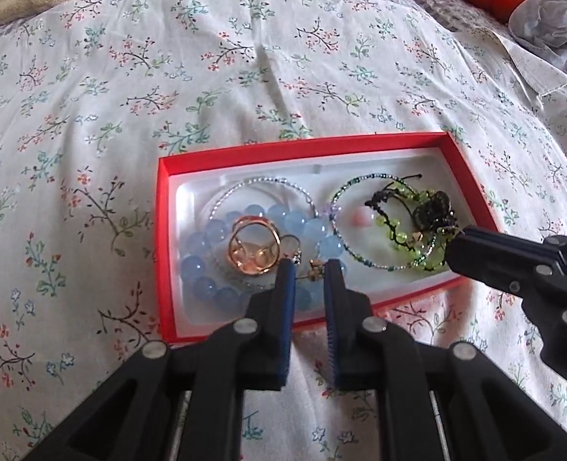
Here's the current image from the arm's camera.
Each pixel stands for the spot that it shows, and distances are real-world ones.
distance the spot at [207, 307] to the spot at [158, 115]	17.5 centimetres
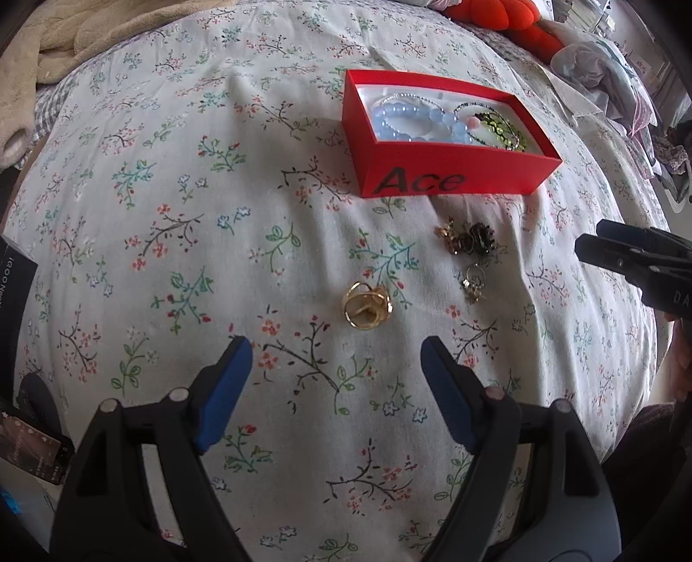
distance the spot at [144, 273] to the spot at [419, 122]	22.4 centimetres
